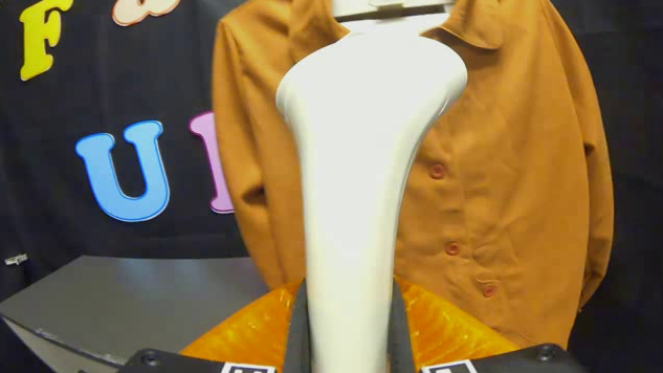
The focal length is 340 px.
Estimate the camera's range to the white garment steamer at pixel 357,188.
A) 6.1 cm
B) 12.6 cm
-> B
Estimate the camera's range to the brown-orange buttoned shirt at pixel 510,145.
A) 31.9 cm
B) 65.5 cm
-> A
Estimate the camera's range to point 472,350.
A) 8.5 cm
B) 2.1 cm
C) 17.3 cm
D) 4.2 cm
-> A
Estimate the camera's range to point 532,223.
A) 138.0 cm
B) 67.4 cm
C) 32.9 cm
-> C
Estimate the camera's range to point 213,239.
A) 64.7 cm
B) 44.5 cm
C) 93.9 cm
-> C
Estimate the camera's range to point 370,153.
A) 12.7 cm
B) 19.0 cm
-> A
